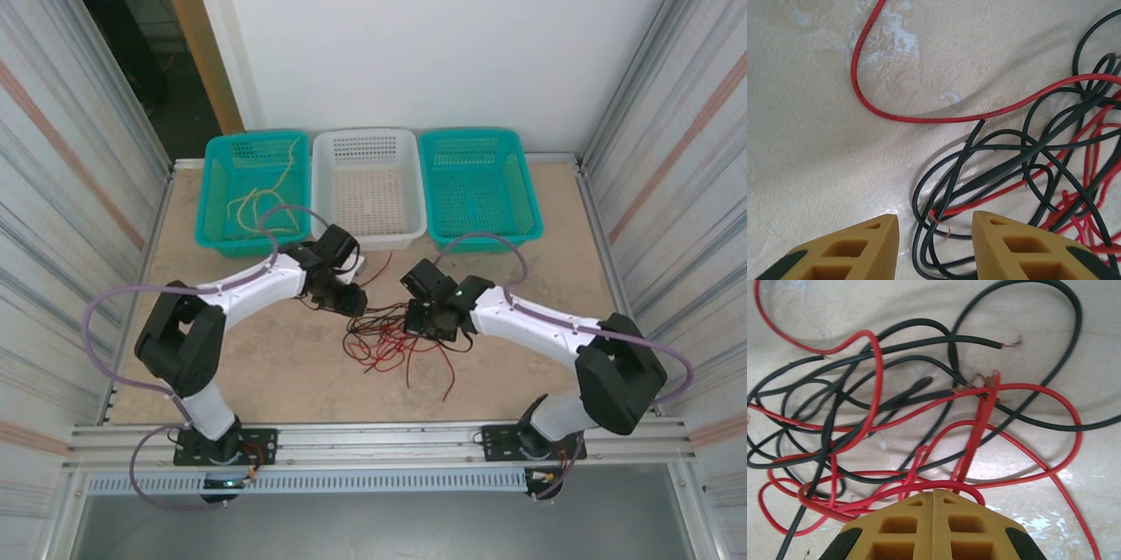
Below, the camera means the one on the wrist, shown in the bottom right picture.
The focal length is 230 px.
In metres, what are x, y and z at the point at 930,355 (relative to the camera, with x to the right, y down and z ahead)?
(-0.002, -0.039, 0.143)

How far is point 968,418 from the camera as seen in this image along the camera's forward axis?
0.475 ft

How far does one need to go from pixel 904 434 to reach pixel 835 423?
58 mm

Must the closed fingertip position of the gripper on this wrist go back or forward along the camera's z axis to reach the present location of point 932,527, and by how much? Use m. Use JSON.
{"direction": "back", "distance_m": 0.029}

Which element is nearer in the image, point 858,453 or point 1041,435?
point 1041,435

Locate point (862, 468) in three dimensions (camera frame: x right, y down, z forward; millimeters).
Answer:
(-54, 39, 179)

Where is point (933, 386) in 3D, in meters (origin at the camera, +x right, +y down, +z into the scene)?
(0.001, -0.020, 0.146)

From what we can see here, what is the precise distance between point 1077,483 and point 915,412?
0.106m

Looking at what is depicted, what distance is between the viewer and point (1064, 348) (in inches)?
4.74

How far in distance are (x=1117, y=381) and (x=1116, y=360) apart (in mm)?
11

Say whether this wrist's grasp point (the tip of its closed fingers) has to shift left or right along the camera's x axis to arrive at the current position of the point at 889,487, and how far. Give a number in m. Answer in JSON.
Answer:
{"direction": "left", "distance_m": 0.033}

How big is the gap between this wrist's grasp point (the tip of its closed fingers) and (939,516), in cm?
2.4

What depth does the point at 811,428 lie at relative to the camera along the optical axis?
16.8 centimetres

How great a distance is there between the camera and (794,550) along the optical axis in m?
0.230

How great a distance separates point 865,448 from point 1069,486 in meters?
0.139

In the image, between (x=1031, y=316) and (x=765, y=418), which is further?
(x=765, y=418)

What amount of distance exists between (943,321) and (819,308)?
3.51 inches

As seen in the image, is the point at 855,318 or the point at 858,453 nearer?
the point at 855,318

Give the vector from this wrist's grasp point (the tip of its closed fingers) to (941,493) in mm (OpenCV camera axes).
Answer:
(3, -5, -7)

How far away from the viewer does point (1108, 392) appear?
4.70 inches

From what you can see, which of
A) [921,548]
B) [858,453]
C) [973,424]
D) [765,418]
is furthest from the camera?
[765,418]

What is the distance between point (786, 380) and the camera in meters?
0.181

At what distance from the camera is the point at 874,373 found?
0.151m

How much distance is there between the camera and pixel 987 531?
6.3 centimetres

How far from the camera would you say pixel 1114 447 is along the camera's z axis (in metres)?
0.124

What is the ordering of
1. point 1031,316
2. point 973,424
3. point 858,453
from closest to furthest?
point 1031,316, point 973,424, point 858,453
